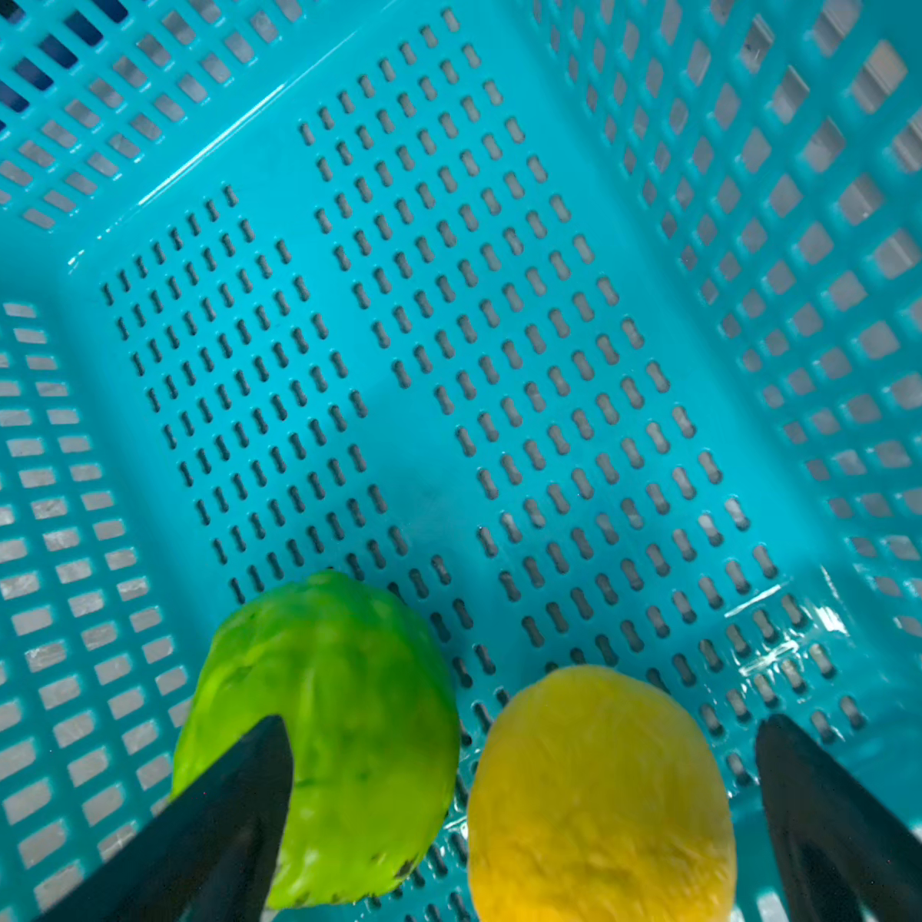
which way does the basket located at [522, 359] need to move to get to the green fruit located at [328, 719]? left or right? left
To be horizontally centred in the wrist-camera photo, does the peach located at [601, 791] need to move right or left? left
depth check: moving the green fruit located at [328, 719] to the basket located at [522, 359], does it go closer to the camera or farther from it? farther
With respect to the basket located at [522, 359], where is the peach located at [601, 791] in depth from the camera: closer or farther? closer
